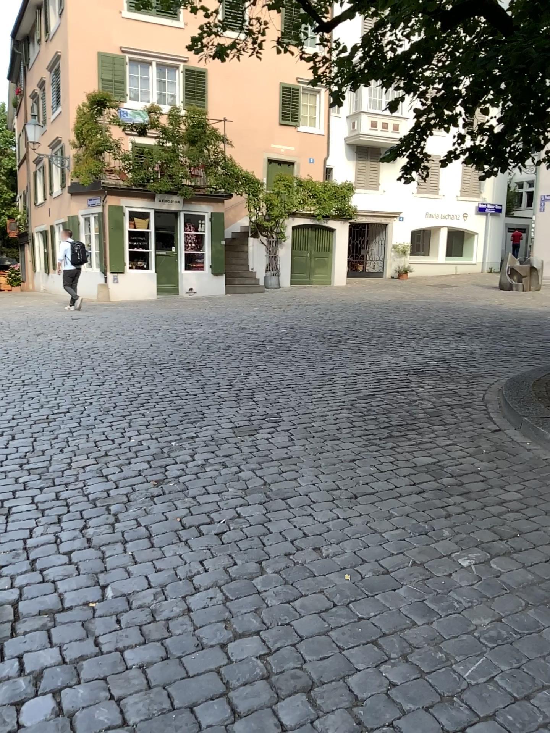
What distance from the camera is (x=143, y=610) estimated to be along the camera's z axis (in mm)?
2455

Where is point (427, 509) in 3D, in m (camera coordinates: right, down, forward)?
(0.83, 0.80, 3.35)

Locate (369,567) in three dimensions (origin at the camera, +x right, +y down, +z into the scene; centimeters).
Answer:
(42, 92, 275)

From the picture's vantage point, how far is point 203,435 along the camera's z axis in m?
4.61

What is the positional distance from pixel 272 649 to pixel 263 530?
934mm

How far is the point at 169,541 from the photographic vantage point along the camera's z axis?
3012 millimetres

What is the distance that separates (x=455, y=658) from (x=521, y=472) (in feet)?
6.66

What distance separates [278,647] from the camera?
87.1 inches

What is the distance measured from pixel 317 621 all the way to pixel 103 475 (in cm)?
199

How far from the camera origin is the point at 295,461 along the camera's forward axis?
4.09 metres

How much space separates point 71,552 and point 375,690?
5.26 ft

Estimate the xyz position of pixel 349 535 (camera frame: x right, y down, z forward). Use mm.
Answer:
(368, 859, 3053)

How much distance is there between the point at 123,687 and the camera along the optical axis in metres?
2.02

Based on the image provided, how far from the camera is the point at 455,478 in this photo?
381cm

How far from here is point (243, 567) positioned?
109 inches

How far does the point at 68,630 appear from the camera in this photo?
233 centimetres
